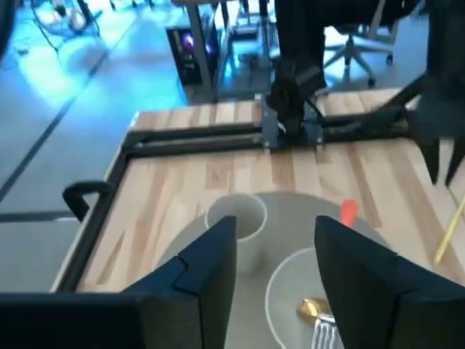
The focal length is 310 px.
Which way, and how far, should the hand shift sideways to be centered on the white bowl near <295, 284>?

Right: 5cm

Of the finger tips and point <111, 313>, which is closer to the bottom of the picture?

Point <111, 313>

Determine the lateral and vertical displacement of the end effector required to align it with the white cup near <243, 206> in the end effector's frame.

Left: 2cm; down: 14cm

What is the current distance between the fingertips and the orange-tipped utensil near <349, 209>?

About 33cm

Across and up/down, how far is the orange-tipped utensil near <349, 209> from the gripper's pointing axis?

Right: 12cm; down: 12cm

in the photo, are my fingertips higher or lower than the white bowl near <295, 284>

Higher

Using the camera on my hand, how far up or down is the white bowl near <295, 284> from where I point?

Down: 22cm

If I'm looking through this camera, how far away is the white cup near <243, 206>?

About 46cm

